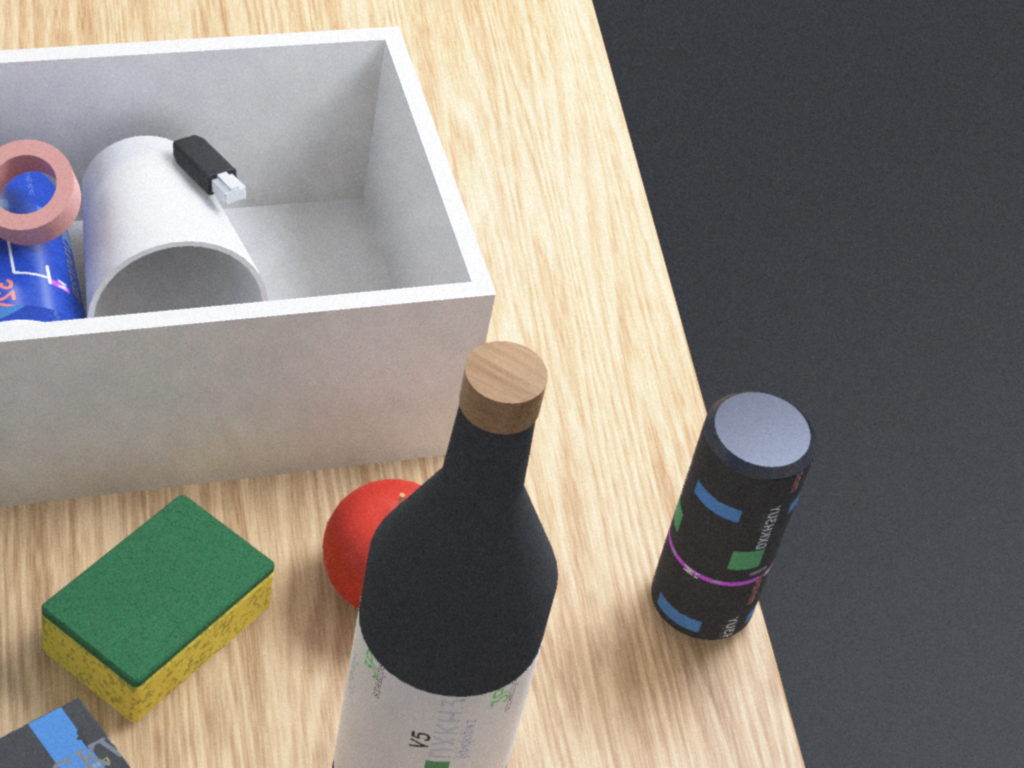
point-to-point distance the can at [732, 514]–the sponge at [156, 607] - 26.9 cm
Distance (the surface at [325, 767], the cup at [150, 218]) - 28.6 cm
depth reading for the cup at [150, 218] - 111.3 cm
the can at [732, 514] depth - 103.8 cm
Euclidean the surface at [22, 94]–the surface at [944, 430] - 148.5 cm
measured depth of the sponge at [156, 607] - 103.5 cm
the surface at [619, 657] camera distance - 110.0 cm
